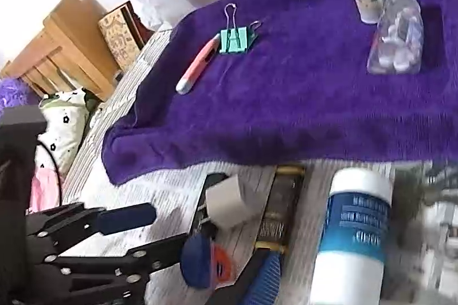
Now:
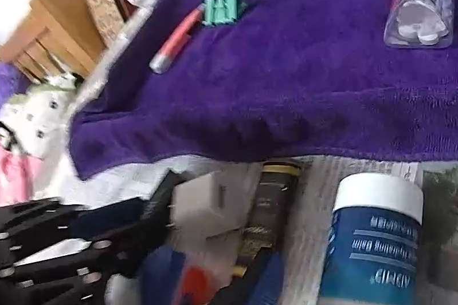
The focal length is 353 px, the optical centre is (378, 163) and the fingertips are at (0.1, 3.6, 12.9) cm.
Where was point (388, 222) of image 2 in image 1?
[366, 201]
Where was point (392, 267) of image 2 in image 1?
[368, 230]
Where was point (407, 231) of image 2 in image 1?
[380, 208]
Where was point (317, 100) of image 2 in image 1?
[316, 119]
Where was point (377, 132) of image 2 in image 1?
[361, 141]
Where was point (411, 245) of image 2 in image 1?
[383, 217]
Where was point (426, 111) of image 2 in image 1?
[397, 126]
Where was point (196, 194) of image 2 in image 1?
[223, 193]
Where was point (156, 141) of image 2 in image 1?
[187, 150]
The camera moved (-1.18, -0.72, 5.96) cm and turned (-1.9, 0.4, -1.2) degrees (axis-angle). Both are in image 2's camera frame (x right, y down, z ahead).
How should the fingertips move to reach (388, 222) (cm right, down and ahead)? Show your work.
Same point in image 1: (366, 201)
Lens distortion: small
With the camera's turn undone = (366, 201) rotated by (1.9, -0.4, 1.2) degrees = (363, 189)
Parallax in y = 189 - 222 = -33 px
Pixels from centre = 189 - 163 = 26 px
Depth = (focal length * move down - pixels from centre * move ahead) / parallax = (353 * (-0.72) - 26 * 5.96) / (-33) = (-254.16 - 154.96) / (-33) = -409.12 / (-33) = 12.4 cm
Right of the camera = (x - centre x) * depth / focal length = (388 - 378) * 12.4 / 353 = 0.4 cm
Down from the camera = (y - centre y) * depth / focal length = (222 - 163) * 12.4 / 353 = 2.1 cm
From the fingertips = (right, down, depth) - fingertips = (0.4, 2.1, 12.4) - (0.1, 3.6, 12.9) = (0.3, -1.5, -0.5) cm
If I closed now, would that point be between the fingertips? maybe
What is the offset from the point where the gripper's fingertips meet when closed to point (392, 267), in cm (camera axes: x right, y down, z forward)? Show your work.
Same point in image 1: (368, 230)
Lens distortion: small
With the camera's turn undone = (368, 230) rotated by (1.9, -0.4, 1.2) degrees = (364, 218)
Parallax in y = 218 - 267 = -49 px
Pixels from centre = 218 - 163 = 55 px
Depth = (focal length * move down - pixels from centre * move ahead) / parallax = (353 * (-0.72) - 55 * 5.96) / (-49) = (-254.16 - 327.8) / (-49) = -581.96 / (-49) = 11.9 cm
Right of the camera = (x - centre x) * depth / focal length = (392 - 378) * 11.9 / 353 = 0.5 cm
Down from the camera = (y - centre y) * depth / focal length = (267 - 163) * 11.9 / 353 = 3.5 cm
From the fingertips = (right, down, depth) - fingertips = (0.5, 3.5, 11.9) - (0.1, 3.6, 12.9) = (0.4, -0.1, -1.0) cm
If I closed now, would that point be between the fingertips? yes
